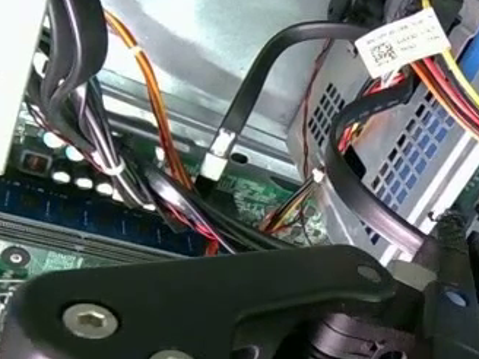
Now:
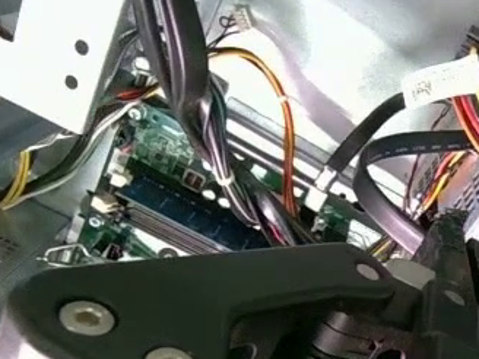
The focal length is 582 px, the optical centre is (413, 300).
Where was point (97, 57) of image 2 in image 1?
[17, 76]
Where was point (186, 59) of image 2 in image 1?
[81, 44]
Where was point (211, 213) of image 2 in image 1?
[67, 198]
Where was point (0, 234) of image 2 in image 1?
out of view
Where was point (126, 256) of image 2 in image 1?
out of view
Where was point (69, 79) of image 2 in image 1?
out of view
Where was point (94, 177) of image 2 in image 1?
out of view
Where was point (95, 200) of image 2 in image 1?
out of view
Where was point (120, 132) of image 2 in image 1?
out of view
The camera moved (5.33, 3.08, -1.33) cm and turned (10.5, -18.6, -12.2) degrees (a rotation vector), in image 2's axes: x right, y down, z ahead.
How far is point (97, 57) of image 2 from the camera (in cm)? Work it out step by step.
In image 1: (17, 76)
Lens distortion: too large to triangulate
Depth by eye ≈ 14.7 cm
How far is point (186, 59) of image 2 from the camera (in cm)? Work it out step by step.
In image 1: (81, 44)
Lens distortion: too large to triangulate
Depth by eye ≈ 18.2 cm
